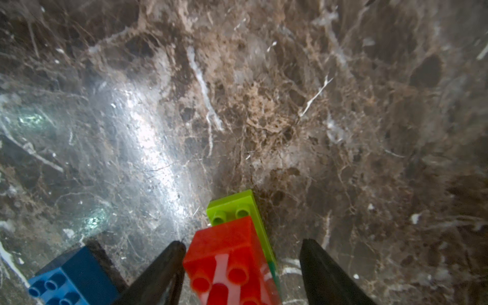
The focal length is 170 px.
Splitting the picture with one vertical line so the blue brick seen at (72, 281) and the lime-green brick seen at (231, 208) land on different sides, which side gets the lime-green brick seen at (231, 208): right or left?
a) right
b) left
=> a) right
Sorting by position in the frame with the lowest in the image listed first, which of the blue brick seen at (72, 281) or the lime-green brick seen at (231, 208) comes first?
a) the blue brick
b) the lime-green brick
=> a) the blue brick
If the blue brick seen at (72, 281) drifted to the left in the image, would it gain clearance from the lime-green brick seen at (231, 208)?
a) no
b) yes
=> b) yes
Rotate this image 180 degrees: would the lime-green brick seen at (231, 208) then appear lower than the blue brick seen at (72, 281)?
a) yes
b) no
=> a) yes
